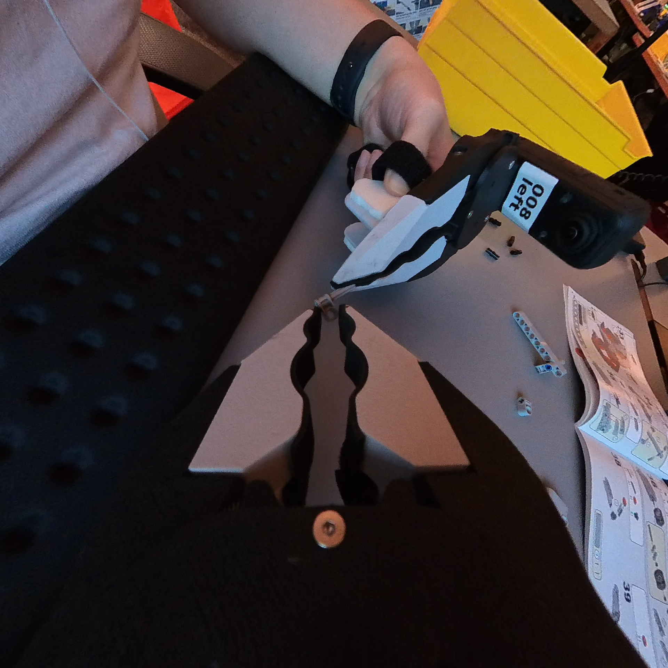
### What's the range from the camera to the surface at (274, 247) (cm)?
about 19 centimetres

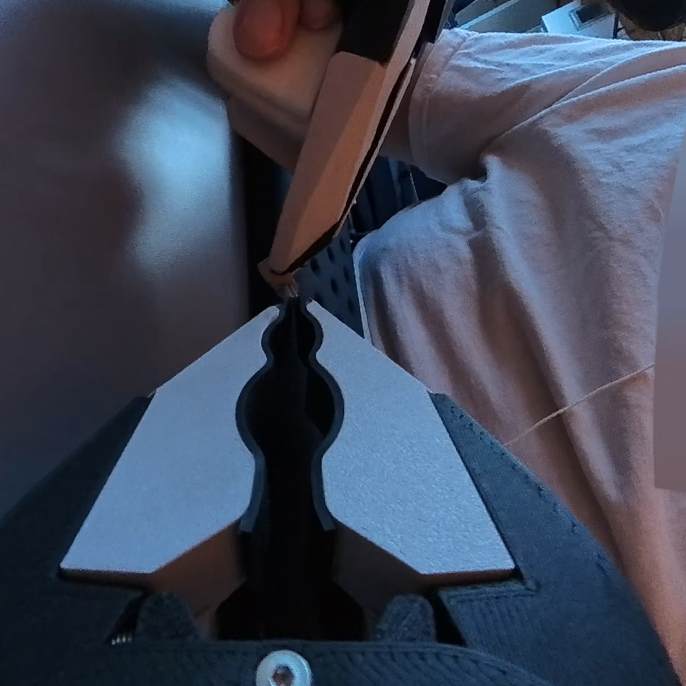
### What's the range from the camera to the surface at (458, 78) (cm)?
about 37 centimetres

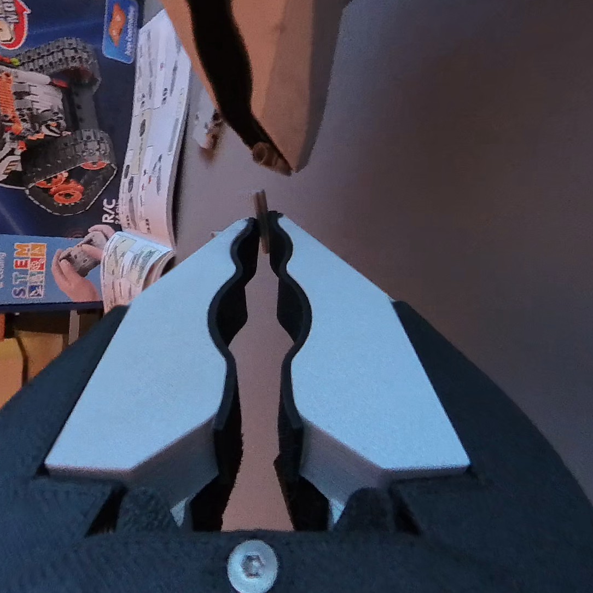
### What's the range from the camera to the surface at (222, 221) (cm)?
about 25 centimetres

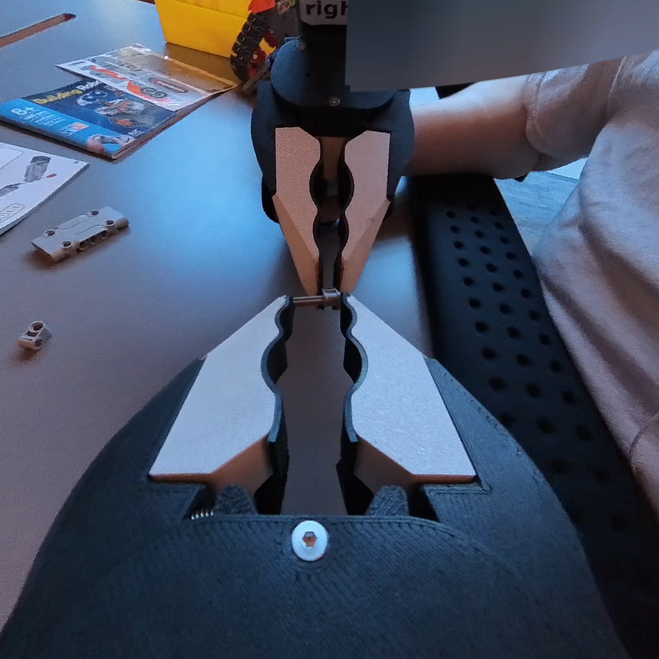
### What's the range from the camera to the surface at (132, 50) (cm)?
about 41 centimetres

